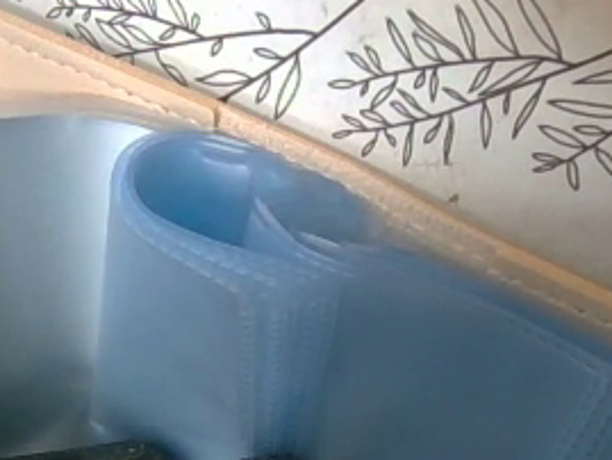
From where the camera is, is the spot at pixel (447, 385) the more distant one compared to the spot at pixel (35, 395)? no
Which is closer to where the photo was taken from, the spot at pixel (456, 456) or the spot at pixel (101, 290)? spot at pixel (456, 456)
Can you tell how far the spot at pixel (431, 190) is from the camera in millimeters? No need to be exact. 121
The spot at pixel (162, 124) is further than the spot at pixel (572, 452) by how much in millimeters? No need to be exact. 24
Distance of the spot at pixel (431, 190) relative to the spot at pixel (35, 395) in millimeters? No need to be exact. 84
